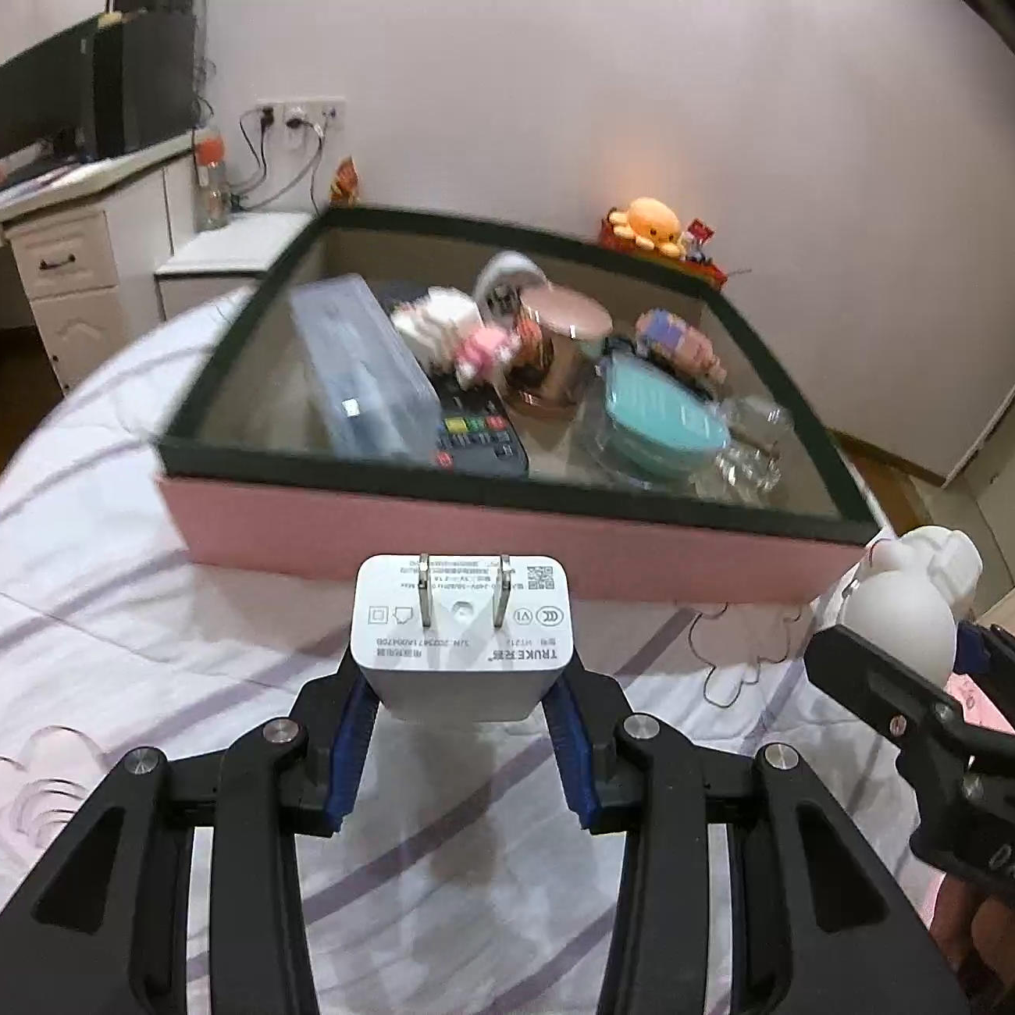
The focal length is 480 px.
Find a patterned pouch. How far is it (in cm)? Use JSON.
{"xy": [682, 344], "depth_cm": 24.8}
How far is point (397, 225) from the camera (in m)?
0.269
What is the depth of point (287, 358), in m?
0.225
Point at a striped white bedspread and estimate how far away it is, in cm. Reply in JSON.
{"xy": [100, 594], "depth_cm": 13.9}
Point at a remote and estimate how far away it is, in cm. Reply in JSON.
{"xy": [479, 434], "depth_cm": 19.6}
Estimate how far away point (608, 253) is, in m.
0.282
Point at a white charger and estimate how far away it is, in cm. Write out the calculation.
Pixel: (463, 625)
Edge pixels: (350, 636), (573, 640)
Span in pixels = √((573 − 350)² + (640 − 636)²) = 223 px
Real span ≈ 4.0 cm
Depth = focal length × real span ÷ span in pixels = 480 × 4.0 ÷ 223 = 8.6 cm
